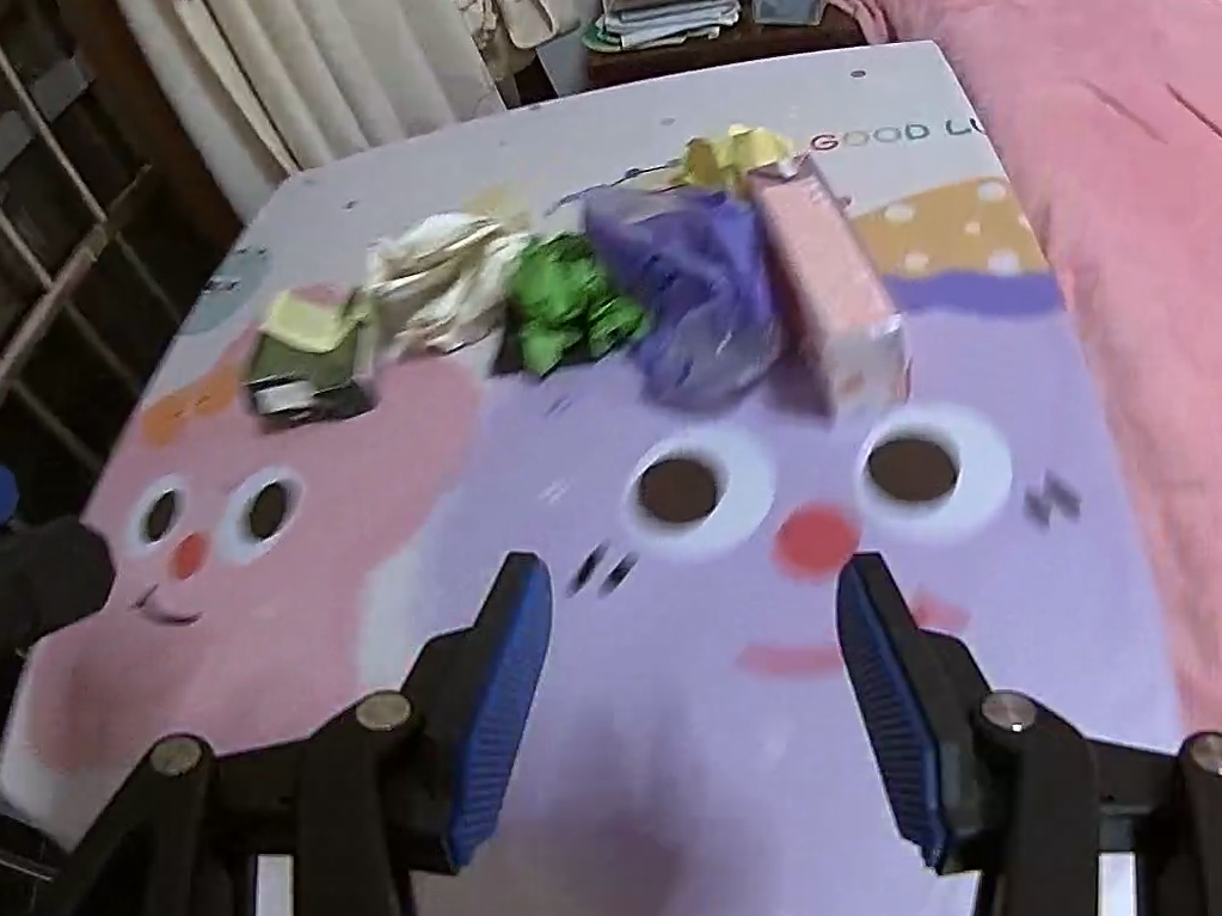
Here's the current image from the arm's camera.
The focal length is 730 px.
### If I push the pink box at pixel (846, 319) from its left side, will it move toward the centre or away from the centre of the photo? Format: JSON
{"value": "away from the centre"}

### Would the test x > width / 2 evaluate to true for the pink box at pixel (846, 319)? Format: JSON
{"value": "yes"}

